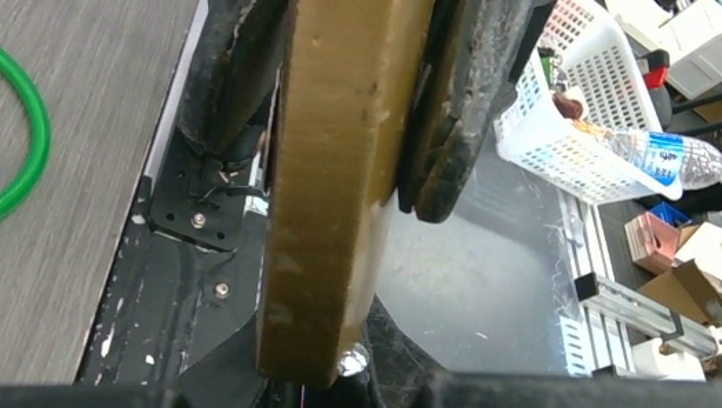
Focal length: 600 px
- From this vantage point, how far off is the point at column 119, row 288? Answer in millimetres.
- 383 mm from the camera.
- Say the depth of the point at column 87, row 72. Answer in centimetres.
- I'd estimate 45.0 cm.
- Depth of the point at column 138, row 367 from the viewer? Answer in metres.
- 0.367 m.
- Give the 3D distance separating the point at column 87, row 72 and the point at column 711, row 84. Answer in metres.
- Close to 4.340 m.
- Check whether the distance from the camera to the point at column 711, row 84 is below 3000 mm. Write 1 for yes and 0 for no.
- 0
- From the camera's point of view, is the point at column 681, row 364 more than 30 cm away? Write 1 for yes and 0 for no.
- 1
